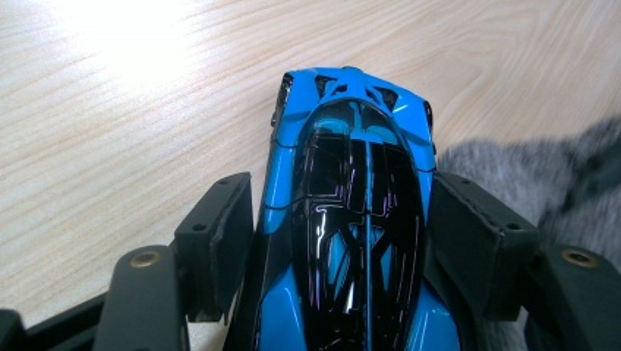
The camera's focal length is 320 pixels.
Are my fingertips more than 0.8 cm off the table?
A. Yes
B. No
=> A
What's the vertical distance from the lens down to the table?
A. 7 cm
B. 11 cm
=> B
